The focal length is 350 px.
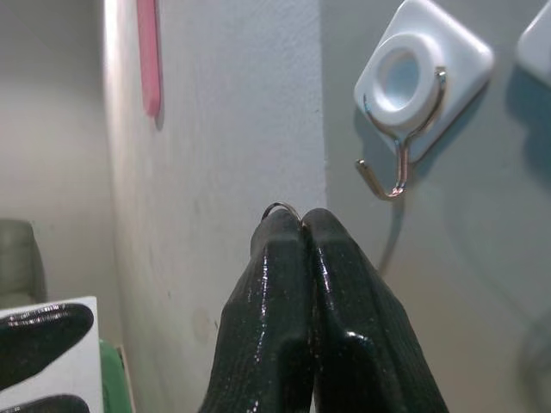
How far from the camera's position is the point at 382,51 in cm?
11.6

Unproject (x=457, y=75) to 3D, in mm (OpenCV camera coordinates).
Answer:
(49, -35, 94)

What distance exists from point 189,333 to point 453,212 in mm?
417

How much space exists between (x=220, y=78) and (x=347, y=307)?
0.267m

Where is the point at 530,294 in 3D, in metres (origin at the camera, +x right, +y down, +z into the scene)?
(0.061, 0.022, 0.084)

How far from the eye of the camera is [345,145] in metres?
0.141

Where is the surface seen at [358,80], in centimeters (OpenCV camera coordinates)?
(3.1, -4.6, 13.1)

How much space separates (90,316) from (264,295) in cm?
14.4

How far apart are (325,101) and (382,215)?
61 mm

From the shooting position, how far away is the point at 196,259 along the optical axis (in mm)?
397

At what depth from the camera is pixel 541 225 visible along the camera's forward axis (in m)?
0.081

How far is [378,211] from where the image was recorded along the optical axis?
4.90 inches

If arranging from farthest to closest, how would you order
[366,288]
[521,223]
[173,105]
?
1. [173,105]
2. [521,223]
3. [366,288]

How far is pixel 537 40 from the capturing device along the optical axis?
0.076 m

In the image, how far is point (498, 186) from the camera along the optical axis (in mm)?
88

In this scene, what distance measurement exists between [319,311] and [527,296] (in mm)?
57

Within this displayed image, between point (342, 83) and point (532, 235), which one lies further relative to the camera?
point (342, 83)

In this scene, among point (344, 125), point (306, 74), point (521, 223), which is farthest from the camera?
point (306, 74)

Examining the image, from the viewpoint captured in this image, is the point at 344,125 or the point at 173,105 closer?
the point at 344,125

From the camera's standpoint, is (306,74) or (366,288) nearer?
(366,288)

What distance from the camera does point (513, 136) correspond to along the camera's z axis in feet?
0.276

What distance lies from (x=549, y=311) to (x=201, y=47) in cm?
32.9

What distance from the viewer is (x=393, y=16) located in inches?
4.46
